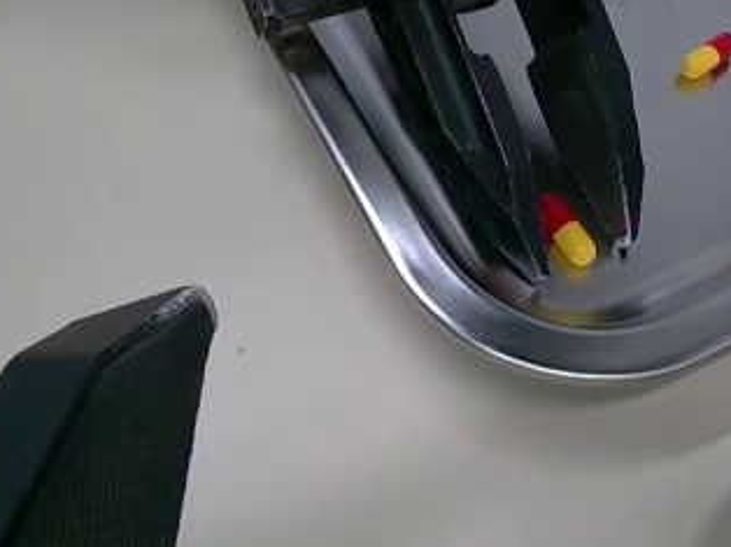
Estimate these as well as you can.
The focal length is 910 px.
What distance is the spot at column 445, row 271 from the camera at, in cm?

around 19.9 cm

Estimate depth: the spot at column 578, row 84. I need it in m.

around 0.218 m

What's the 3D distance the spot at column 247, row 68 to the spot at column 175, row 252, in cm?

around 6.3 cm

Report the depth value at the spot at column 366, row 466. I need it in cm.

around 20.3 cm

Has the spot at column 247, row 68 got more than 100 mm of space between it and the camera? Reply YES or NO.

YES

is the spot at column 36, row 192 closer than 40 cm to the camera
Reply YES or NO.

YES

